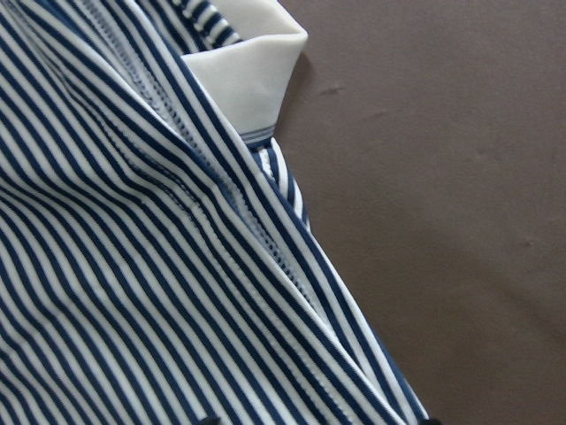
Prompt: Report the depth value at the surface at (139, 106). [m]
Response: approx. 0.148 m

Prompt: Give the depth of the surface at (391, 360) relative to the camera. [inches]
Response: approx. 5.7 in

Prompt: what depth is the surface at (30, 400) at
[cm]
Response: approx. 16.2 cm

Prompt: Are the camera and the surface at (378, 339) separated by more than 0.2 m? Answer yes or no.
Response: no

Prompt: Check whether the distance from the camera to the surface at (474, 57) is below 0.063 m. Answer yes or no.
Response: no

